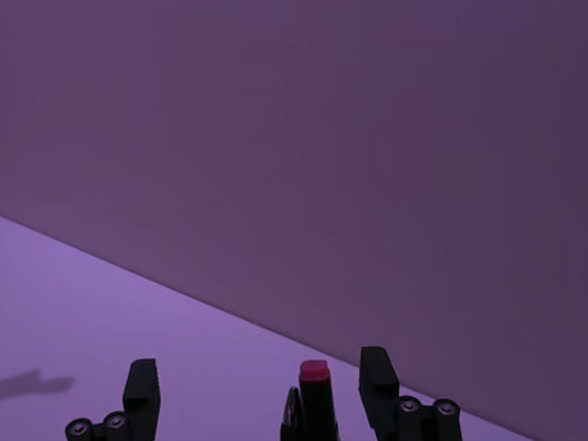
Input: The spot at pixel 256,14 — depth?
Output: The spot at pixel 256,14 sits about 38.1 centimeters away.
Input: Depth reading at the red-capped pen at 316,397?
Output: I'd say 23.6 centimeters.
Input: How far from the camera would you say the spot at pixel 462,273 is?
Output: 37.6 centimeters or so.
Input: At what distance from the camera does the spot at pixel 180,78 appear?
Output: Close to 45.0 centimeters.
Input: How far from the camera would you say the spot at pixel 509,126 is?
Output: Depth: 31.5 centimeters.
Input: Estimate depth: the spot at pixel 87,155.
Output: 56.8 centimeters from the camera.
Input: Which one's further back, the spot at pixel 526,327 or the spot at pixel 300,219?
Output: The spot at pixel 300,219.
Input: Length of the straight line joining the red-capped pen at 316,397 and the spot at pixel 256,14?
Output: Roughly 27.6 centimeters.
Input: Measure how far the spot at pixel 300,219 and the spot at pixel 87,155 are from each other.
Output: Straight line: 27.8 centimeters.
